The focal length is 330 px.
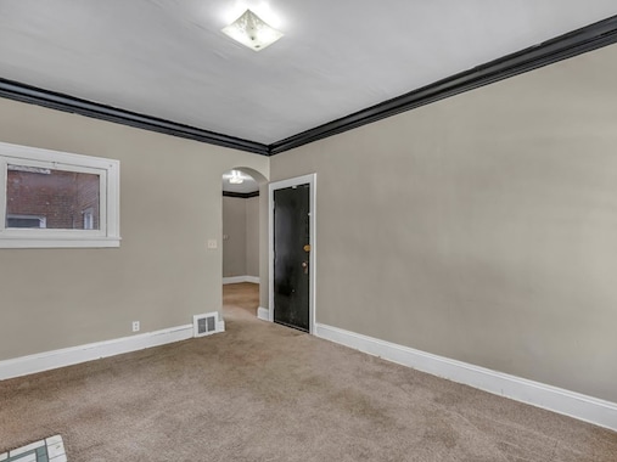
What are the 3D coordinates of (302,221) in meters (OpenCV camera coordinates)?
(-0.07, -0.11, 4.40)

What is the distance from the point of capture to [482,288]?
105 inches

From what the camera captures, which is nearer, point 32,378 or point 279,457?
point 279,457

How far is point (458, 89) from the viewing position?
2.84m

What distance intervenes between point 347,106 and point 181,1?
1893mm

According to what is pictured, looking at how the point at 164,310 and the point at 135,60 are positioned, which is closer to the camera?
the point at 135,60

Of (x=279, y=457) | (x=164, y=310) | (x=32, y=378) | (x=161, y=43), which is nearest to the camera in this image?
(x=279, y=457)

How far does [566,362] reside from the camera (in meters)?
2.24

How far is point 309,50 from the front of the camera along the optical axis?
2.46 metres

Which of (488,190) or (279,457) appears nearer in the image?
(279,457)

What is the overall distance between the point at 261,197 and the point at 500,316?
3.64m

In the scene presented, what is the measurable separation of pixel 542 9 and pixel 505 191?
3.88 feet

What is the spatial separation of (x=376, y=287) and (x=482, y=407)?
145 centimetres

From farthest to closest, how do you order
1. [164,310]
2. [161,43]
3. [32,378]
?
[164,310] → [32,378] → [161,43]

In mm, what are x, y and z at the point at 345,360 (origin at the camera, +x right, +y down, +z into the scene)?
(376, 1313, 3323)

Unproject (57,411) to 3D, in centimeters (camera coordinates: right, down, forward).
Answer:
(-178, 129, 240)

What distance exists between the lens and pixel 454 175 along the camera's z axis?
2.89 metres

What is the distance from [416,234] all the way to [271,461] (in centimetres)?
221

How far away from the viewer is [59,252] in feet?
10.8

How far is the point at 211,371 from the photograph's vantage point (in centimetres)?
308

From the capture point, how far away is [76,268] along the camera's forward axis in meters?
3.38

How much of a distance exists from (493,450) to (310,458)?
3.52 feet

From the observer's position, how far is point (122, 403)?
8.26 feet
